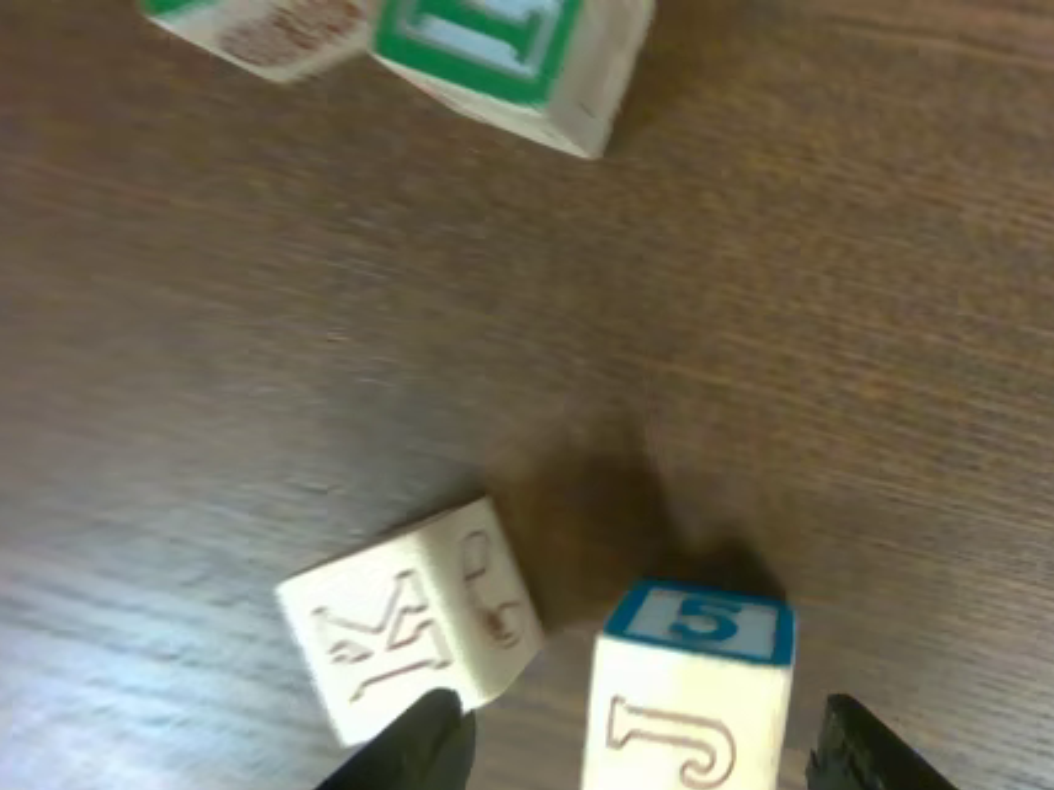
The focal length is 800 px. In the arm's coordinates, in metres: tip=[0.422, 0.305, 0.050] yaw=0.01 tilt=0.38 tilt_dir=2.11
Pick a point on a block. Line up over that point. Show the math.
Block: at (695, 650)
Going straight down, the gripper lands at: (668, 656)
Offset right in the image ~ 0.004 m
Offset up in the image ~ 0.001 m
Image right, in the arm's axes = (cos(yaw), sin(yaw)) = (cos(0.01), sin(0.01)) = (1.000, 0.010)
Image up, in the arm's axes = (-sin(yaw), cos(yaw)) = (-0.010, 1.000)
Move = offset right * image right + offset up * image up = 0.004 * (1.000, 0.010) + 0.001 * (-0.010, 1.000) = (0.004, 0.001) m
Goal = tip + move = (0.422, 0.305) + (0.004, 0.001) = (0.426, 0.306) m
Length of the move = sqrt(0.004**2 + 0.001**2) = 0.004 m
Lined up before the move (within 0.02 m)? 0.004 < 0.02, so yes
